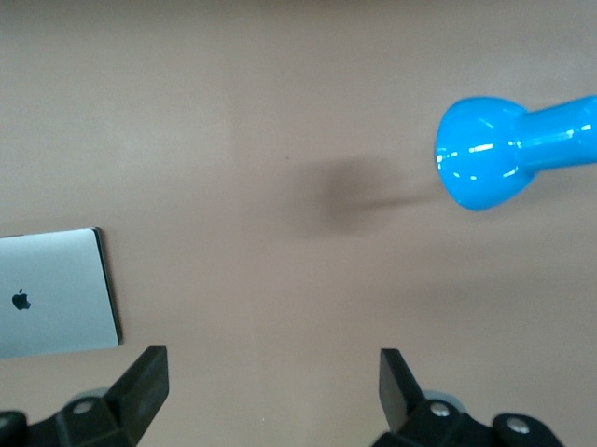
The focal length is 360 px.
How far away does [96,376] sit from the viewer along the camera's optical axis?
63.9cm

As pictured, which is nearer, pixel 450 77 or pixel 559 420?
pixel 450 77

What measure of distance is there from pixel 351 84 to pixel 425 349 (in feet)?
1.528

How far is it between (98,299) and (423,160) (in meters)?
0.592

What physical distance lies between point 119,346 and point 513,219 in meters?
0.709

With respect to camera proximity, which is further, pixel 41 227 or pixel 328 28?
pixel 41 227

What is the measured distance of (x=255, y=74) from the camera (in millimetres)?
568

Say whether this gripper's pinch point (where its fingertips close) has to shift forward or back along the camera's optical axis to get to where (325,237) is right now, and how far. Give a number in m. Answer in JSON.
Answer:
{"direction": "forward", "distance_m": 0.439}

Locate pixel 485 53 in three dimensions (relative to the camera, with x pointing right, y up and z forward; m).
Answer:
(0.289, 0.269, 0.560)

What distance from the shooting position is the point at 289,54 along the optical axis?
0.564 meters

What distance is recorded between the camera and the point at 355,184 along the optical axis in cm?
59.1

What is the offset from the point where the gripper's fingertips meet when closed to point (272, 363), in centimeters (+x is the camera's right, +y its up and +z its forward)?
(-3.8, -18.4, 46.9)

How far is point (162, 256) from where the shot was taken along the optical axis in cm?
61.0

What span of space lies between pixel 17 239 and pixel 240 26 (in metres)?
0.509

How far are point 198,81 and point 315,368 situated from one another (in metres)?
0.521

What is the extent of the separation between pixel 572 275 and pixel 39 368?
943mm

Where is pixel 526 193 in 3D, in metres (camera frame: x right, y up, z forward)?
(0.371, 0.052, 0.589)

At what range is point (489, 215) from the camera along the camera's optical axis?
59.5cm

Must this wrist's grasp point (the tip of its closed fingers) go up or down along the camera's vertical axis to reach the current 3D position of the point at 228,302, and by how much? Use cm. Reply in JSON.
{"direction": "down", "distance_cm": 7.3}

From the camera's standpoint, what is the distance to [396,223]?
599mm

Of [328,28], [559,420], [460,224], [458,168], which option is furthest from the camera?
[559,420]

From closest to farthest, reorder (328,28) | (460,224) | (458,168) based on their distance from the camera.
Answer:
(458,168) → (328,28) → (460,224)

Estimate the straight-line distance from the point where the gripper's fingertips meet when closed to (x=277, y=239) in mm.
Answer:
442

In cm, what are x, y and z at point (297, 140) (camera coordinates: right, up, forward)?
(-0.6, 13.7, 58.2)

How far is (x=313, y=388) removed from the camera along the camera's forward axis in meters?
0.638

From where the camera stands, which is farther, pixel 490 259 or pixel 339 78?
pixel 490 259

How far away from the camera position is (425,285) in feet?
2.007
